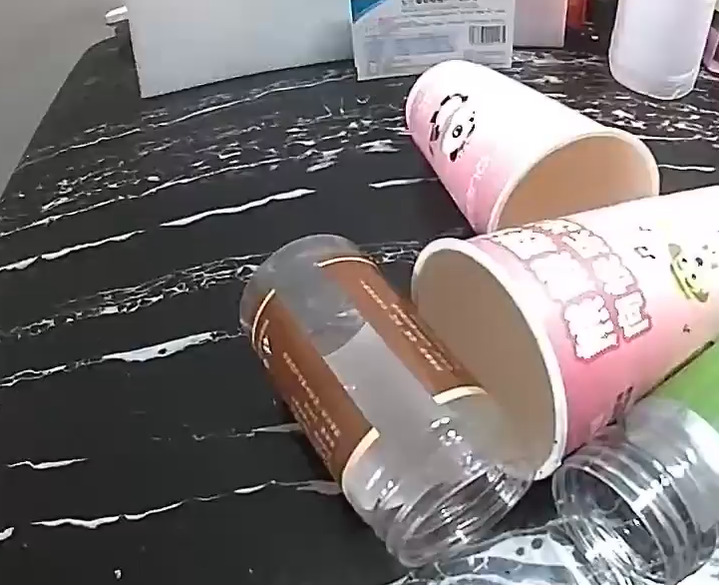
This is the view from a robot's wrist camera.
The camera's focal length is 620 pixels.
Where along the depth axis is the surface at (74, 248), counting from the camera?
Seen from the camera, the surface at (74, 248) lies at a depth of 360 mm.

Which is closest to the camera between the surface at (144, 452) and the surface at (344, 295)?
Of the surface at (144, 452) and the surface at (344, 295), the camera is closer to the surface at (344, 295).

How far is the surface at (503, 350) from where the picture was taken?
The surface at (503, 350) is at a depth of 188 mm.

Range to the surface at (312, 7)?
In camera coordinates, the surface at (312, 7) has a depth of 452 mm.

